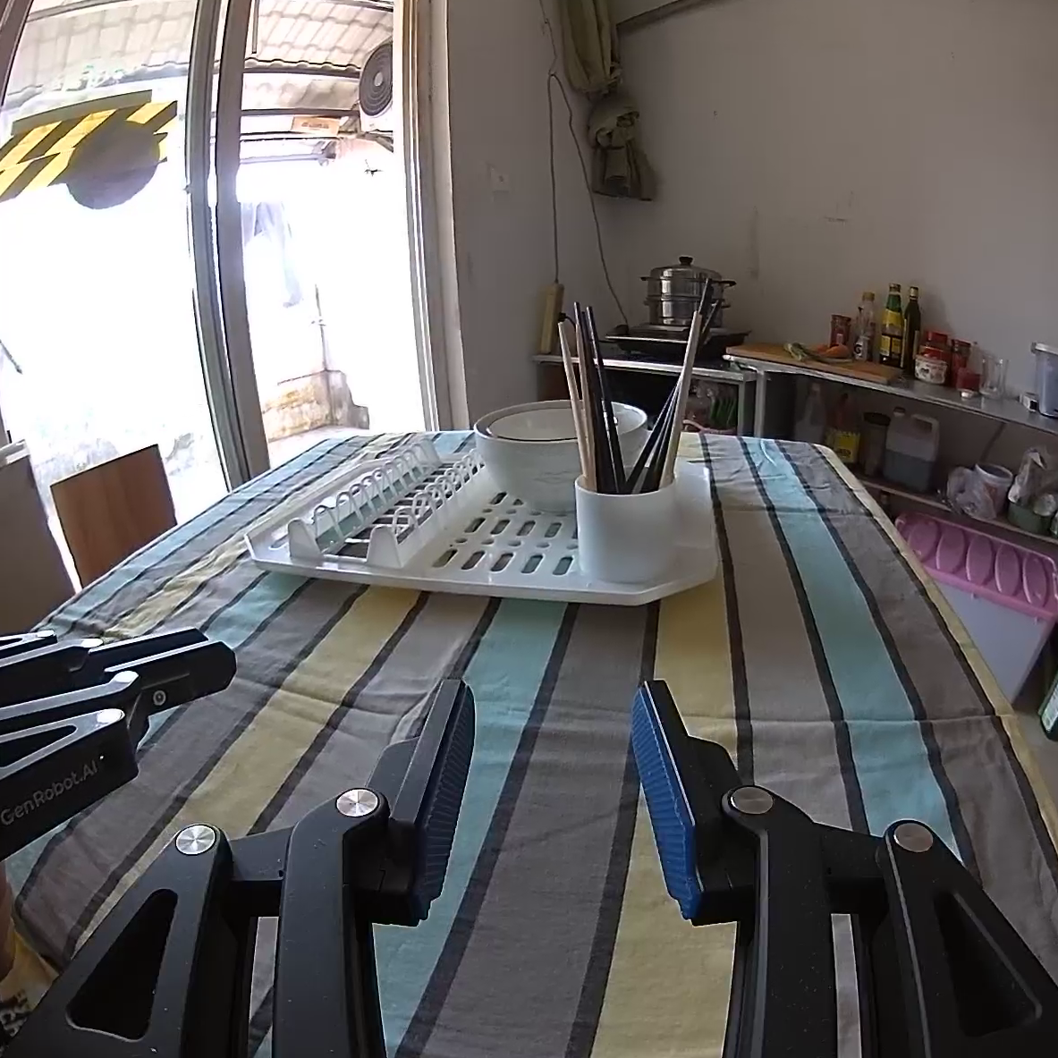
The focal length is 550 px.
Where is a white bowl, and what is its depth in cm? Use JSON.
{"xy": [515, 449], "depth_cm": 43.4}
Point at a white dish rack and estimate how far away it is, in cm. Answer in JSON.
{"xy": [361, 513], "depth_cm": 48.2}
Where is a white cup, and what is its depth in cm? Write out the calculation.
Position in the image: (624, 534)
Edges: (578, 528), (676, 534)
Apparent size = sqrt((676 - 578)**2 + (534 - 528)**2) = 98 px
Actual size ~ 6.5 cm
Distance from the camera = focal length * actual size / apparent size = 550 * 6.5 / 98 = 36.5 cm
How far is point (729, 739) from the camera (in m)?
0.247
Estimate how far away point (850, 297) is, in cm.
137.9
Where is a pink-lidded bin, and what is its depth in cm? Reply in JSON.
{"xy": [1002, 590], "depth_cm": 97.4}
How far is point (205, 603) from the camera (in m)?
0.379
